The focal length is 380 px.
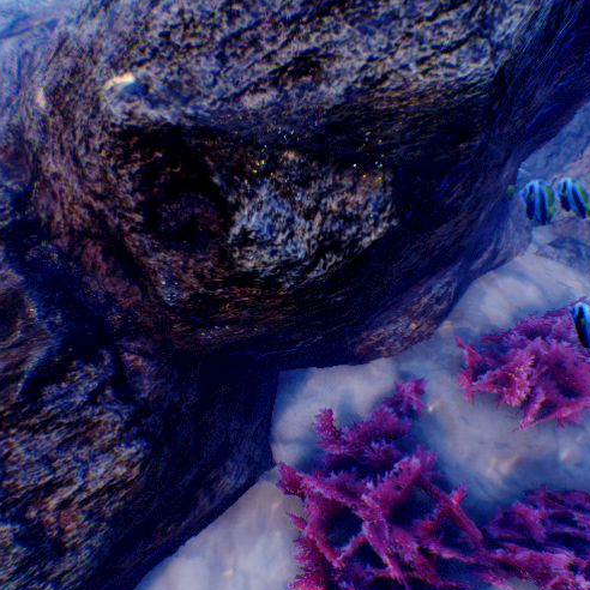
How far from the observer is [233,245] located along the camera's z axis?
5.67 ft

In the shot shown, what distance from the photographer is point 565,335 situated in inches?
145

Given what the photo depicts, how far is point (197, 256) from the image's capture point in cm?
188

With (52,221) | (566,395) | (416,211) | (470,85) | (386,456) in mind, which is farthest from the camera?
(566,395)

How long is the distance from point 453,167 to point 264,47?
3.82 feet

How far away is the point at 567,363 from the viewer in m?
3.35

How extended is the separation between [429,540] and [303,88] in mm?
2954

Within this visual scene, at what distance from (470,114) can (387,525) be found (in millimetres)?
2632

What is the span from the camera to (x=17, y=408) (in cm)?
203

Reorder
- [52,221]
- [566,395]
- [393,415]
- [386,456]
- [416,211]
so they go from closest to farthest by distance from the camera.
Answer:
[416,211] < [52,221] < [386,456] < [393,415] < [566,395]

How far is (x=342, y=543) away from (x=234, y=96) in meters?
2.90

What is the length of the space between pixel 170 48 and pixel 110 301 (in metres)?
1.53

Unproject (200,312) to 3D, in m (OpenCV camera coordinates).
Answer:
(-0.52, 0.10, 2.11)

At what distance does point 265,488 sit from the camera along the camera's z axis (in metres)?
3.44

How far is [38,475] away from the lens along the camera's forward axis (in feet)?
6.58

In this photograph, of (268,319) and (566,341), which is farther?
(566,341)

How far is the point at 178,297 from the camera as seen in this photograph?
2.10 metres

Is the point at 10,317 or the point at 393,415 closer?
the point at 10,317

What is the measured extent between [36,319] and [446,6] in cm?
264

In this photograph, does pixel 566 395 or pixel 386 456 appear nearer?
pixel 386 456

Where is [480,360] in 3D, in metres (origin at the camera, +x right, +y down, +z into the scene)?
(1.83, 0.66, 3.80)

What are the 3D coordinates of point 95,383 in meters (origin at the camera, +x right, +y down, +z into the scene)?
(-1.20, 0.53, 2.24)

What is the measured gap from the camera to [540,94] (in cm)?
258
